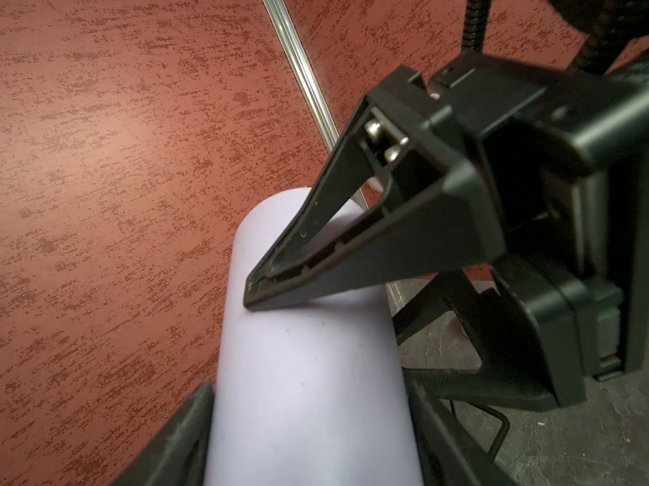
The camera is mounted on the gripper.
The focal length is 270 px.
the surface at (394, 343) range from camera ... 101 mm
the surface at (203, 312) range from camera ... 536 mm
the surface at (54, 243) range from camera ... 406 mm
